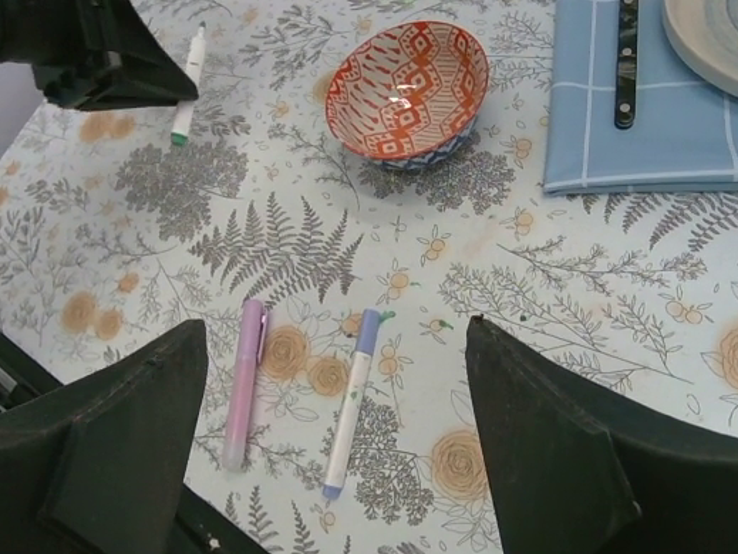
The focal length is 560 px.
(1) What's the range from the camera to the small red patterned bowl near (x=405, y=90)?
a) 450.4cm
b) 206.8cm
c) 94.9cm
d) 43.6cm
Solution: d)
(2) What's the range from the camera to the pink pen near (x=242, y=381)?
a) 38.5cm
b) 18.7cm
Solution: a)
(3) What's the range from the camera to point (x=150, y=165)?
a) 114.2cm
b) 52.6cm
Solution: b)
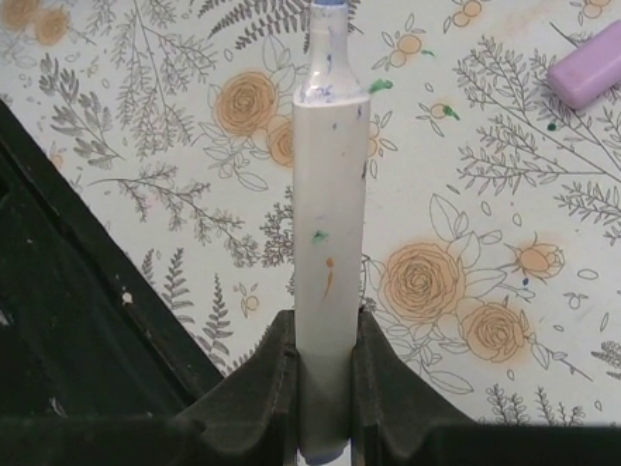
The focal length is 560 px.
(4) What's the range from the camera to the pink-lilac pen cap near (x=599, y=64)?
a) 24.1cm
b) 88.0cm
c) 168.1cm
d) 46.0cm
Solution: a)
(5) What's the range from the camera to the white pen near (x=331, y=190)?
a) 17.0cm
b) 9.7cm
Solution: b)
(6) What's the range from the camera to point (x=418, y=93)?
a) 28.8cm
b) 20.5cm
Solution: a)
